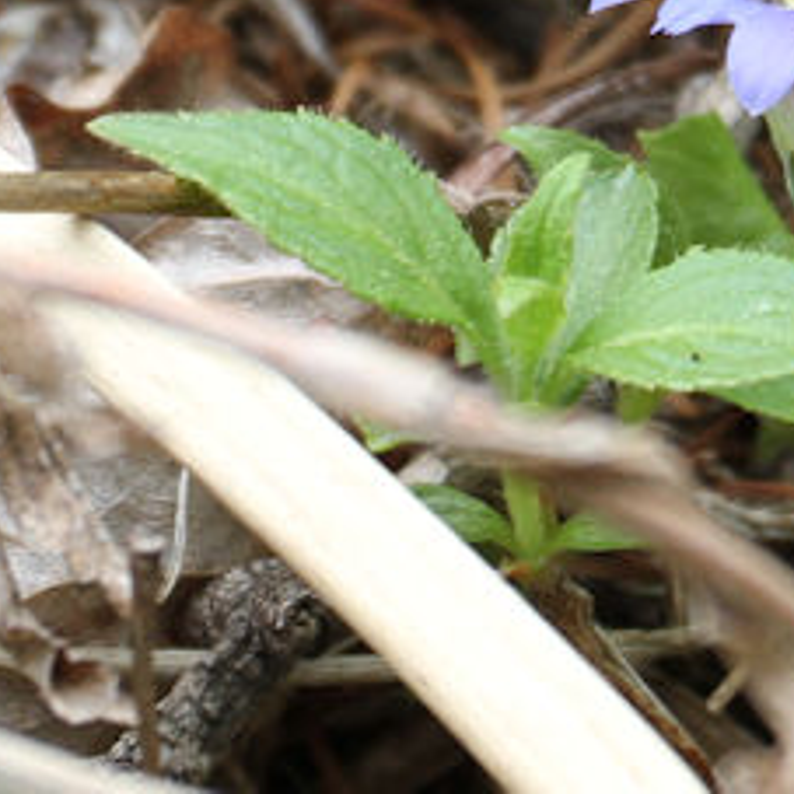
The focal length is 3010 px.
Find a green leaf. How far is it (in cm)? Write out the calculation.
Position in the image: (330, 208)
Opposite edges: (99, 117), (491, 295)
Apparent size = √((491 − 99)² + (295 − 117)²) = 431 px
True size ≈ 2.0 cm
Depth = focal length × true size / apparent size = 3010 × 2.0 / 431 = 14.0 cm
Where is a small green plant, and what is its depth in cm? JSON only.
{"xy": [557, 274], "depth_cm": 14.7}
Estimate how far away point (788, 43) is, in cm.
14.4
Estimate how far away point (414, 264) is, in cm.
14.4
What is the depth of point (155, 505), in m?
0.157
